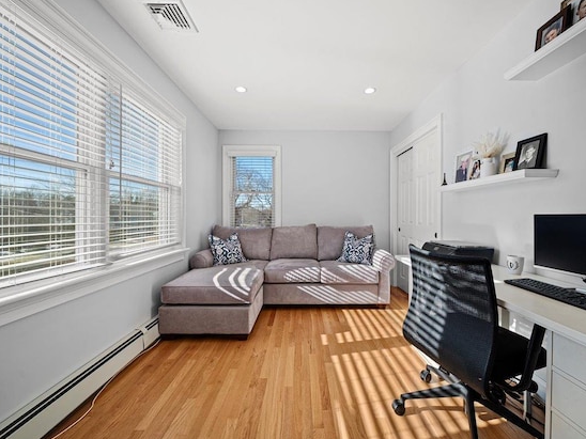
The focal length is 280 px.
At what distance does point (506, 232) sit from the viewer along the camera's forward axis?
1922 mm

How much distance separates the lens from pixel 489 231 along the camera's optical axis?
2.10 m

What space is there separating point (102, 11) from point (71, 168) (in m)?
1.09

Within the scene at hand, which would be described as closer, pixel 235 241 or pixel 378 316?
pixel 378 316

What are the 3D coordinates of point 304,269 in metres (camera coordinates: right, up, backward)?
(0.15, -0.62, -3.45)

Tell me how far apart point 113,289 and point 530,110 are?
10.1 feet

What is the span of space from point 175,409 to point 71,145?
5.53 ft

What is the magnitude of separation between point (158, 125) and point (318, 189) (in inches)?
98.2

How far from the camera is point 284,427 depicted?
153 centimetres

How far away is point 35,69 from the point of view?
4.90 feet

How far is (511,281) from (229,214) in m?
3.90

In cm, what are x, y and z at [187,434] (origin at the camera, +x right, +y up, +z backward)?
(-55, -113, -151)

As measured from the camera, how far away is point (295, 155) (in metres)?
4.54

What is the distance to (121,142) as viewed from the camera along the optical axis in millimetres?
2219

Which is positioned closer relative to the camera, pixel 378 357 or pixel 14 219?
pixel 14 219

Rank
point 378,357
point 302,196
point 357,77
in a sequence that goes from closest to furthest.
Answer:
point 378,357
point 357,77
point 302,196

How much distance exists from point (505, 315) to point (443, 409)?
72 centimetres

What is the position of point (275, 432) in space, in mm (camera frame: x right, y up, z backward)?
(-89, -1126, -1501)

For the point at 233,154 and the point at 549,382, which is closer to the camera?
the point at 549,382

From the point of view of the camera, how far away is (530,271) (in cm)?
172

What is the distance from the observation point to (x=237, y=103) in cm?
350

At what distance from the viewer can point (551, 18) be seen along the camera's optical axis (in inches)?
59.7

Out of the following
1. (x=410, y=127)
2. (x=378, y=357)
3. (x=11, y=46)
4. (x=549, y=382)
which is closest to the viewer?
(x=549, y=382)
